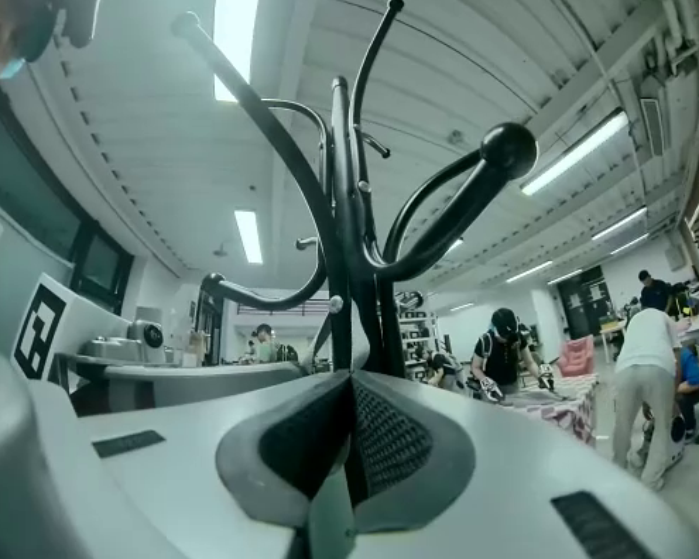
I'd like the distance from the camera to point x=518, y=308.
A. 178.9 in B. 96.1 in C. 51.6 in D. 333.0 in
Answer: A
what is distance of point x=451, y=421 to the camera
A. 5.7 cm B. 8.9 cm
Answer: B
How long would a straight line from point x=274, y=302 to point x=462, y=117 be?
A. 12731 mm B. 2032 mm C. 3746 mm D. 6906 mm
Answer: B
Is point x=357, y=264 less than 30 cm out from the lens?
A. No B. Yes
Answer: B
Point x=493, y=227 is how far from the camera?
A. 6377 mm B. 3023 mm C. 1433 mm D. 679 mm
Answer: B
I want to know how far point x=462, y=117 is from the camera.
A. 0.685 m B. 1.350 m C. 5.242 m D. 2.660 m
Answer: B
